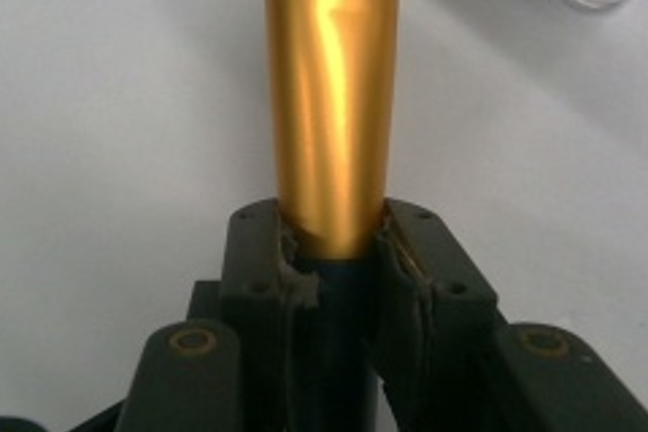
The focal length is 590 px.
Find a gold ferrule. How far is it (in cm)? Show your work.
Position in the image: (333, 1)
Edges: (274, 112), (390, 112)
Span in the image = 390 − 274 = 116 px
Real span ≈ 1.7 cm
Depth = focal length × real span / span in the image = 590 × 1.7 / 116 = 8.6 cm
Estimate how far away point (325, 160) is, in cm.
8.4
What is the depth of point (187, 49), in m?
0.142
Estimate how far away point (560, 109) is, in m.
0.131
